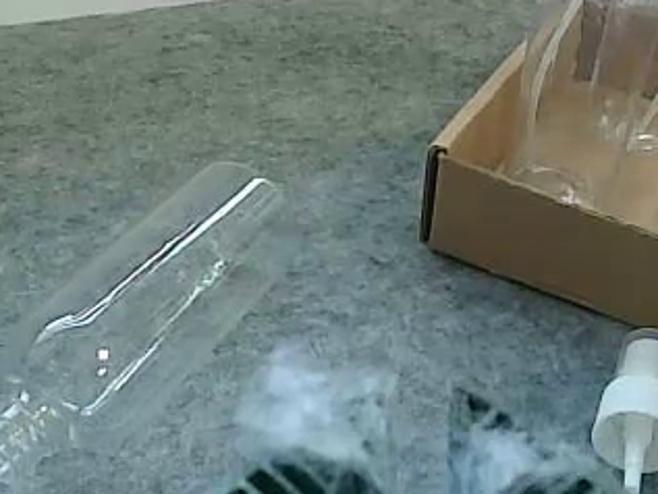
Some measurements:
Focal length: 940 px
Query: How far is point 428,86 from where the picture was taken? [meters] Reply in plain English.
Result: Maybe 0.416 m.
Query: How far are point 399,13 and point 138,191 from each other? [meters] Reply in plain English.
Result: Close to 0.188 m.
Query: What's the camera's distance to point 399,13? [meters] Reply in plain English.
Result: I'd say 0.470 m.
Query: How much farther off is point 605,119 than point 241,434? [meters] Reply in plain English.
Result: Point 605,119 is 0.082 m farther back.
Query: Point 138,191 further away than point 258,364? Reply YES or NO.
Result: YES
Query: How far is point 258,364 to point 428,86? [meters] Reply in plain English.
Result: My estimate is 0.182 m.
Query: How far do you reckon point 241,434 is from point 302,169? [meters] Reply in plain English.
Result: Straight line: 0.131 m.
